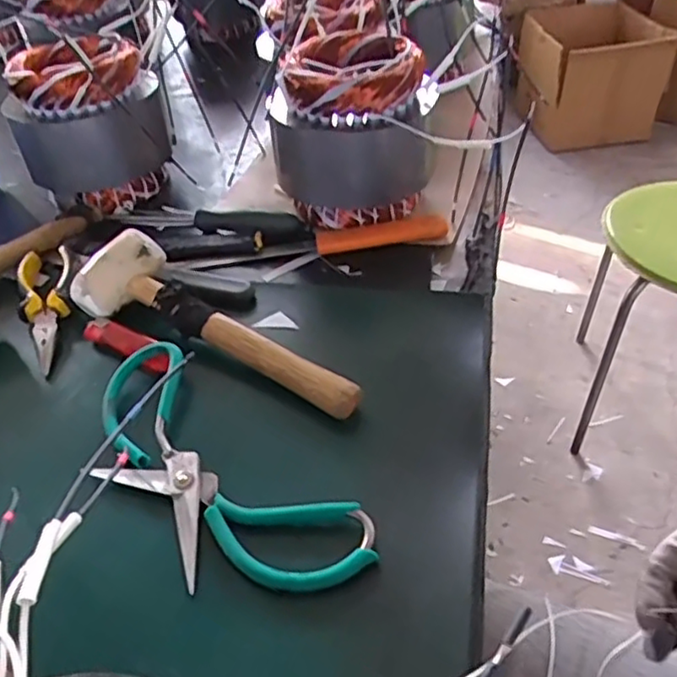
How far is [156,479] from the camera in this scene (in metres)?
0.407

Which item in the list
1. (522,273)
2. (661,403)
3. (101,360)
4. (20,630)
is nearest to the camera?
(20,630)

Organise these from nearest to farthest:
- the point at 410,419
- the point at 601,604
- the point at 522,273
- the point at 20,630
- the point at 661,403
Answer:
the point at 20,630 → the point at 410,419 → the point at 601,604 → the point at 661,403 → the point at 522,273

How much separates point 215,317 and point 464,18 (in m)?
0.500

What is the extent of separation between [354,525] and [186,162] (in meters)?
0.578

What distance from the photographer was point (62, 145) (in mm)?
660

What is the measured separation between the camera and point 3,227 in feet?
2.260

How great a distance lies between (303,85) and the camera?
55.1 cm

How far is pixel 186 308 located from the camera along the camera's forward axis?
499 mm

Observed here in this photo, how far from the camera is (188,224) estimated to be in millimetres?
653

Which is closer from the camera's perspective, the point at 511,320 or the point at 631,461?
the point at 631,461

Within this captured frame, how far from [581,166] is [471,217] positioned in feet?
7.033

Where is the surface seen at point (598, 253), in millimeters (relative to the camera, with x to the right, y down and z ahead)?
(793, -258, 2004)

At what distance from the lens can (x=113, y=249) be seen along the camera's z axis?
1.729 ft

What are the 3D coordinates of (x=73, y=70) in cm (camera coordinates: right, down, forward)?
(-24.7, -24.9, 61.1)

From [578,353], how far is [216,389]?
1350mm

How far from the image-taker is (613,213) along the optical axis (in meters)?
1.187

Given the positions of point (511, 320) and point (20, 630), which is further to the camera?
point (511, 320)

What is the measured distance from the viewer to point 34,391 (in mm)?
485

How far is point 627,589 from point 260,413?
0.945 metres

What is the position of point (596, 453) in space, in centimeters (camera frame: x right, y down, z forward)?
(53.4, 23.9, 136.3)

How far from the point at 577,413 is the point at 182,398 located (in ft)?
3.755

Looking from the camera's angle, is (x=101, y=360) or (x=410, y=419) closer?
(x=410, y=419)
